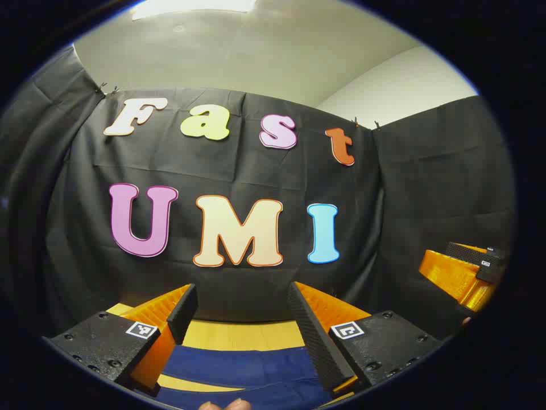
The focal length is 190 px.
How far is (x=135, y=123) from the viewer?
23.81 inches

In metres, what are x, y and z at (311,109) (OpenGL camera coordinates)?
(0.232, 0.593, -0.863)

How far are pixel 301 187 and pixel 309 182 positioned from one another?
4.5 cm

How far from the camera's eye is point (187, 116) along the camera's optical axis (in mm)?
679

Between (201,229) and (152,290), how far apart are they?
41.0cm

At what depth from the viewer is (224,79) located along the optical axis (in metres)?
1.51

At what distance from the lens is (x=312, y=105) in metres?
1.97

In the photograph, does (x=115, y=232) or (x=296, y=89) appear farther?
(x=296, y=89)

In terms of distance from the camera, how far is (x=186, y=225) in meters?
0.65

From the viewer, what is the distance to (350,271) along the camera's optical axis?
72.9 cm

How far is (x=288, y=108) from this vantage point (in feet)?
2.73

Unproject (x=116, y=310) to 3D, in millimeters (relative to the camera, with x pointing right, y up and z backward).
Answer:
(-691, -561, -462)

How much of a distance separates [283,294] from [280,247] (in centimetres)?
24.3

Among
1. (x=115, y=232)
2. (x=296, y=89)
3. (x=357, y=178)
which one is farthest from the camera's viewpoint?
(x=296, y=89)

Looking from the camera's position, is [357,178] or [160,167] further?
[357,178]

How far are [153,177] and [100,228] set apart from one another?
391 millimetres

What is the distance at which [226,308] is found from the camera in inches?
25.85
